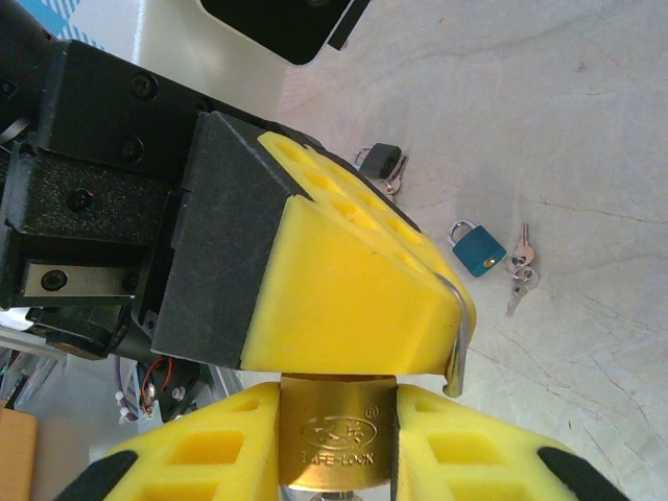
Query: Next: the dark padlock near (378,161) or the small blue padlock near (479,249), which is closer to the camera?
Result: The small blue padlock.
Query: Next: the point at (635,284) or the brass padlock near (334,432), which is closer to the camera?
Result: The brass padlock near (334,432).
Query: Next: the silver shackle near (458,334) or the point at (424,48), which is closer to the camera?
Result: The silver shackle near (458,334).
